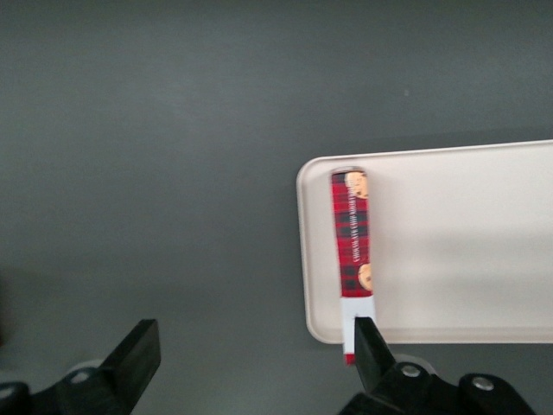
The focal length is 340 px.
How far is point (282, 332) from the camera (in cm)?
48.0
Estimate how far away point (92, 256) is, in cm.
50.0
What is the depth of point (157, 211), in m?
0.474
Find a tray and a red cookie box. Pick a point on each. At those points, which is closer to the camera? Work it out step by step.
Tray: at (457, 243), depth: about 42.6 cm
Red cookie box: at (351, 252), depth: about 37.6 cm
Depths: 37.6 < 42.6
Answer: red cookie box
